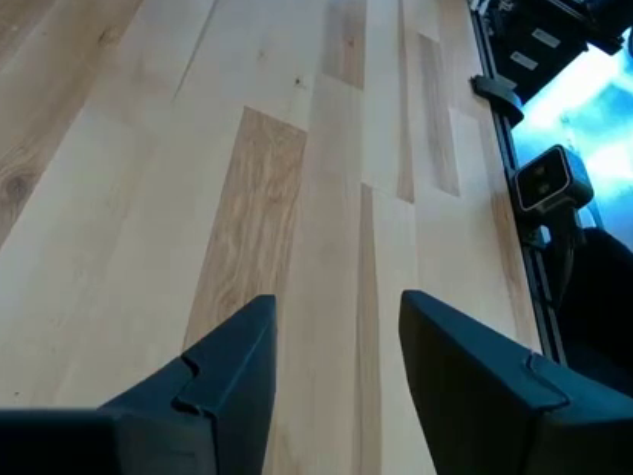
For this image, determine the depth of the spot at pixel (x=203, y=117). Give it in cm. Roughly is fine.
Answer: about 31 centimeters
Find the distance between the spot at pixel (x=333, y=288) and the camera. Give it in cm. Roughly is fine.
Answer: about 28 centimeters
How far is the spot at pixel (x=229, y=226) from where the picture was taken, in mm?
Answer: about 273 millimeters
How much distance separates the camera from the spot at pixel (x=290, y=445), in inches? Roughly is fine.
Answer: about 9 inches
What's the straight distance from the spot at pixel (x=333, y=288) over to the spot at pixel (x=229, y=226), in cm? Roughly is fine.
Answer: about 7 centimeters
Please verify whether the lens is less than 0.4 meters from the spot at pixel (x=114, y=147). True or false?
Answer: true
